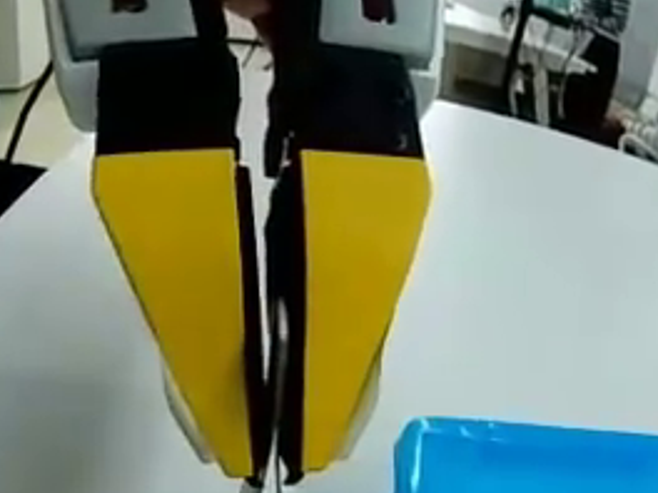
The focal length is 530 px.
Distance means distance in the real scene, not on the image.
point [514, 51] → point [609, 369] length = 175.9 centimeters.
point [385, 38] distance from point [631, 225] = 46.7 centimeters.
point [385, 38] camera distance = 9.0 centimeters.
